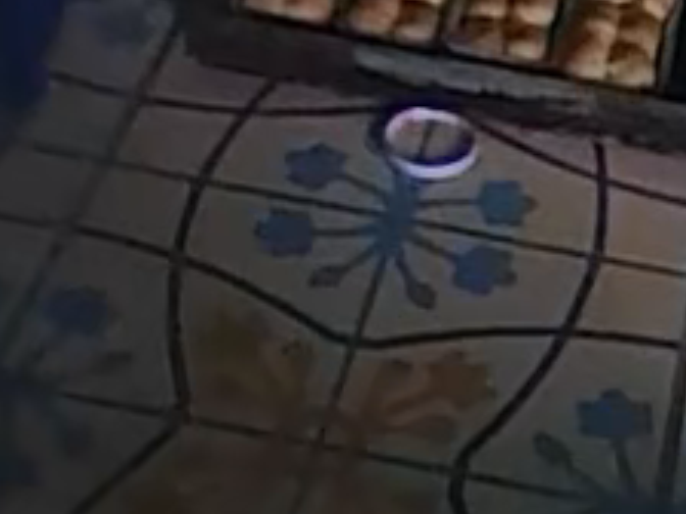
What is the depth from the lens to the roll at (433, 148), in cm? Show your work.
Opposite edges: (379, 142), (477, 143)
True span parallel to the image plane ≈ 8.5 cm
Span in pixels = sqrt((477 - 379)^2 + (143 - 142)^2) = 98 px
Focal length ≈ 1720 px
Depth = focal length * true span / span in pixels = 1720 * 8.5 / 98 = 149.2 cm
